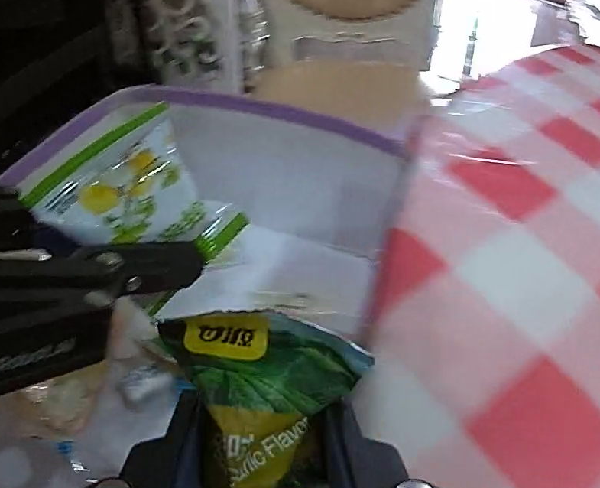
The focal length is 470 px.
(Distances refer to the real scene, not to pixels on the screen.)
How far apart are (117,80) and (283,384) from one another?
85.01 inches

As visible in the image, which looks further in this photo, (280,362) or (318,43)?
(318,43)

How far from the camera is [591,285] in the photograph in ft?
0.63

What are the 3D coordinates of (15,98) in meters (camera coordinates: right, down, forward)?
(-0.851, -0.465, 1.200)

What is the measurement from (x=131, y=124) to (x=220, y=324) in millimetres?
81

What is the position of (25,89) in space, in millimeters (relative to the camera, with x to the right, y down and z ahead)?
(-830, -496, 1222)

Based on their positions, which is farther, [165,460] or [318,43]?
[318,43]

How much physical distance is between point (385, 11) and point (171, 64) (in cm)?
118.5

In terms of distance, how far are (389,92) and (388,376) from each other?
2.890 feet

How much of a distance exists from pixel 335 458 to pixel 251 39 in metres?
2.00

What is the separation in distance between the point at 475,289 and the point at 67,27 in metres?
1.75

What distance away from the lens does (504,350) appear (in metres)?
0.17

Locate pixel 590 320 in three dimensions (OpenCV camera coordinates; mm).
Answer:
(130, 31, 179)

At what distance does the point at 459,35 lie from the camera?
3009mm

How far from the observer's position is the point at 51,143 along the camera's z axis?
301 millimetres

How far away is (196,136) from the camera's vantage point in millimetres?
367

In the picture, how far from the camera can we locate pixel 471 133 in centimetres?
28.5

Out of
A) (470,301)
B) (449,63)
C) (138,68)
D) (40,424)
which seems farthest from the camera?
(449,63)

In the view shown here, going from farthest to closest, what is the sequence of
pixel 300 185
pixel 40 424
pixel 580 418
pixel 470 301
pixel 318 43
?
pixel 318 43 > pixel 300 185 > pixel 40 424 > pixel 470 301 > pixel 580 418

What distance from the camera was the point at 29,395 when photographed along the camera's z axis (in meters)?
0.21

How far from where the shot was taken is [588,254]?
0.684 ft

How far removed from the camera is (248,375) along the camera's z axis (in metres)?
0.10

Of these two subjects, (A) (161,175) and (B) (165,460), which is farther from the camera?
(A) (161,175)
